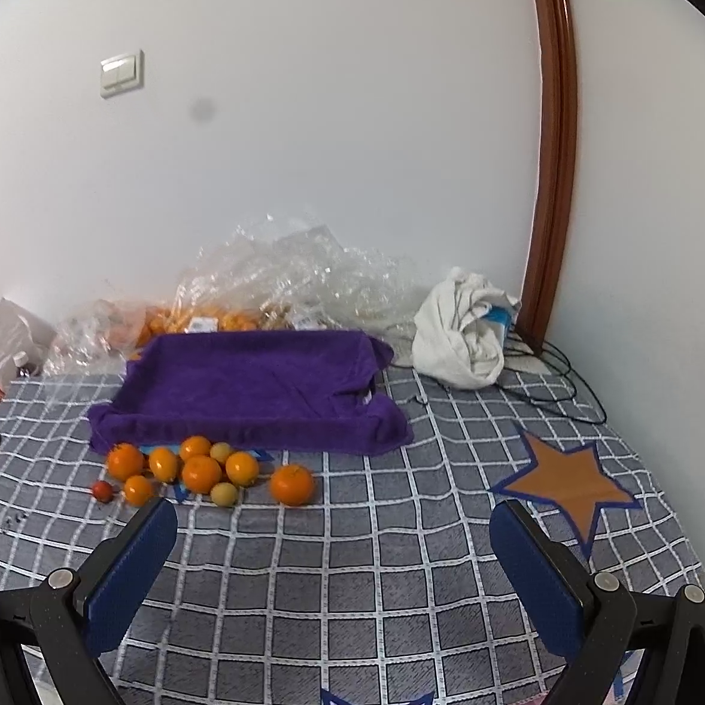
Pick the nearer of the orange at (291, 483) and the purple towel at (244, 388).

The orange

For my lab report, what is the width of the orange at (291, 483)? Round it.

4cm

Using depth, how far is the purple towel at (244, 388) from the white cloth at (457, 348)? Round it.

28cm

